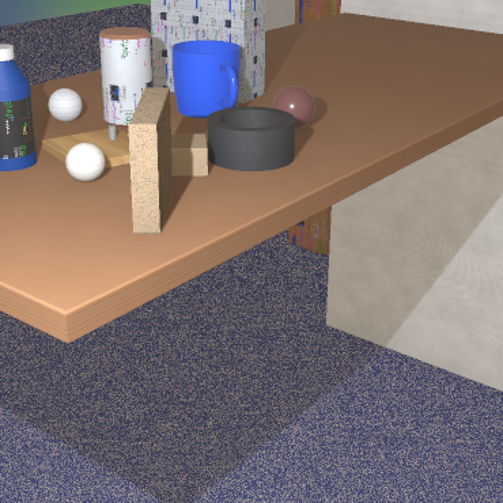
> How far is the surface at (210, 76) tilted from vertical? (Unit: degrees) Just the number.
2
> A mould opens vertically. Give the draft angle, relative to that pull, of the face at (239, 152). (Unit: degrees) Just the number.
0
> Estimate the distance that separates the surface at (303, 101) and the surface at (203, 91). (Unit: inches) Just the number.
5.7
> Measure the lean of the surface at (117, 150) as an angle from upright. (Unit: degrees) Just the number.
89
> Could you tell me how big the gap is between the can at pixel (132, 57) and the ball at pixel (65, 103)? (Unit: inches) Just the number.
1.1
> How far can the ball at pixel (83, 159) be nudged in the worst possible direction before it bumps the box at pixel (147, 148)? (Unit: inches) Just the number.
1.9
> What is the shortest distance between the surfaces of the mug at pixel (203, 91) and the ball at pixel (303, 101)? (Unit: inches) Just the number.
1.9
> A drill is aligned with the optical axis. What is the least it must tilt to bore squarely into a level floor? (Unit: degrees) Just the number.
65
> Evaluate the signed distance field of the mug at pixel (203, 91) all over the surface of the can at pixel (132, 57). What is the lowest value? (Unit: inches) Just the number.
1.5
